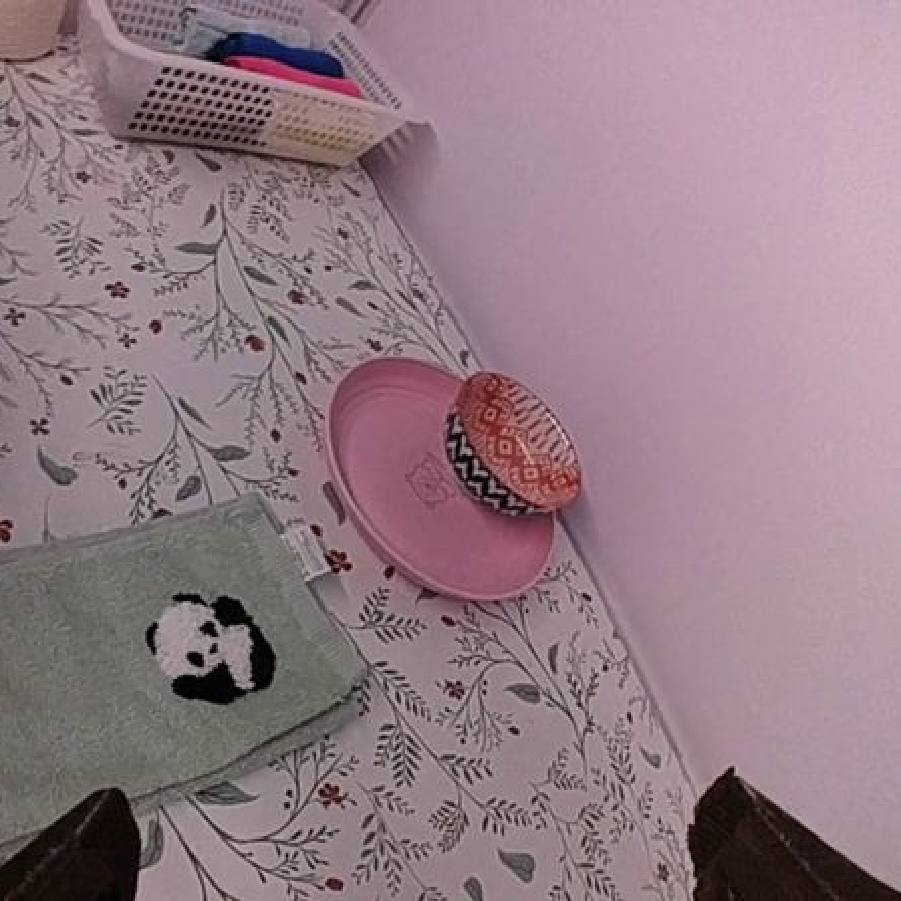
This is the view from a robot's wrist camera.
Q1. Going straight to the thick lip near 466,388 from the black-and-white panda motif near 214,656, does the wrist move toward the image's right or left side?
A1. right

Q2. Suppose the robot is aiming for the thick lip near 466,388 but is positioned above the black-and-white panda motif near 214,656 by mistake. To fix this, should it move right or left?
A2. right

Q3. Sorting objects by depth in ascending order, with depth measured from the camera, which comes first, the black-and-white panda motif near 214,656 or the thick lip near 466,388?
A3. the black-and-white panda motif

